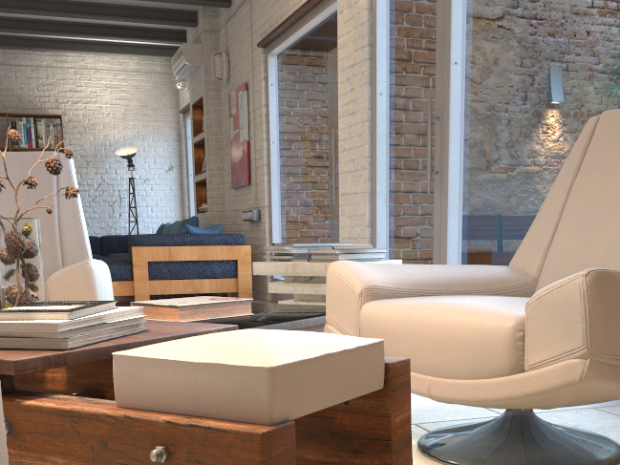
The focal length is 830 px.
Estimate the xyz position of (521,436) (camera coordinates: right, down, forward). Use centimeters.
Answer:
(58, 55, 220)

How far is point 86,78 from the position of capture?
12.0 metres

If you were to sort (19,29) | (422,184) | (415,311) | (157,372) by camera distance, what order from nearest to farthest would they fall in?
(157,372)
(415,311)
(422,184)
(19,29)

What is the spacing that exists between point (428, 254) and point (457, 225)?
39cm

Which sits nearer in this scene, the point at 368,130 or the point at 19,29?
the point at 368,130

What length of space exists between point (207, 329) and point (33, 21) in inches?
356

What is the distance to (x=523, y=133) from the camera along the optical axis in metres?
4.00

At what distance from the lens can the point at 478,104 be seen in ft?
14.5

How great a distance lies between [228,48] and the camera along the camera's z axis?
9295 millimetres

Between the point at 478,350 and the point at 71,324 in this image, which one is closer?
the point at 71,324

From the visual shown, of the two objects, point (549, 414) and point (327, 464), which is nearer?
point (327, 464)

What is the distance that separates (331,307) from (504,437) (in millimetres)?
649

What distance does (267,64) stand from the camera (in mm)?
8013

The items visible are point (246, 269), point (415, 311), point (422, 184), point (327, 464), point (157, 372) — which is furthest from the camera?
point (246, 269)

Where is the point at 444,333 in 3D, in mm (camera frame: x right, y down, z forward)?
(335, 248, 2060)

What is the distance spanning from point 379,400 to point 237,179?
7.40m

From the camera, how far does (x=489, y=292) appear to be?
262 cm

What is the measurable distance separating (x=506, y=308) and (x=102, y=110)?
10718mm

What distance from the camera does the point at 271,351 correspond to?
1.40 metres

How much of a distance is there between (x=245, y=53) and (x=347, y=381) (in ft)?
24.2

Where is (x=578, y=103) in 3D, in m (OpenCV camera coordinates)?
(1.12, -0.52, 3.61)

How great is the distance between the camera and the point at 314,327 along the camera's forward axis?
9.53 ft

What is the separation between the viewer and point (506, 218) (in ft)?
13.5
